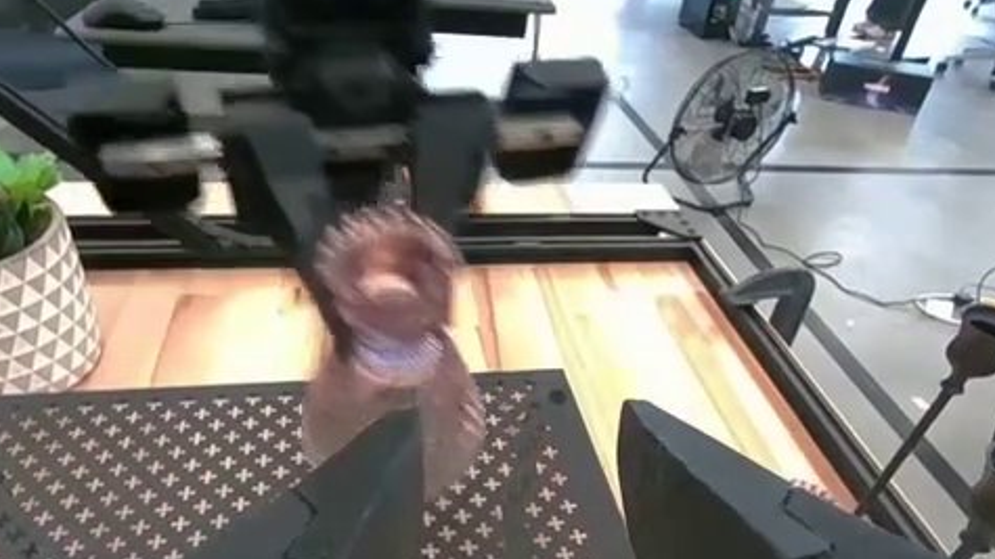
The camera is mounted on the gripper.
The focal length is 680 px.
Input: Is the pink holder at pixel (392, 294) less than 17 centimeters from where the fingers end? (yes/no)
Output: Yes
